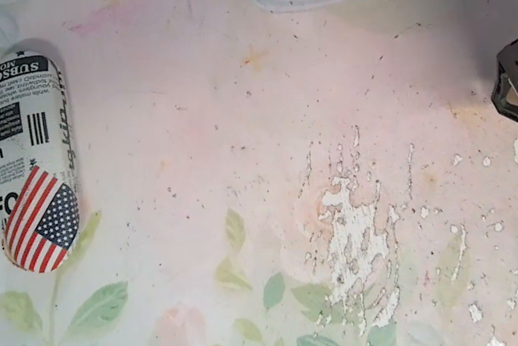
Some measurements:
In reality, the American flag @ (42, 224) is 5 cm wide.
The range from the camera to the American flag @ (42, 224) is 34 cm.
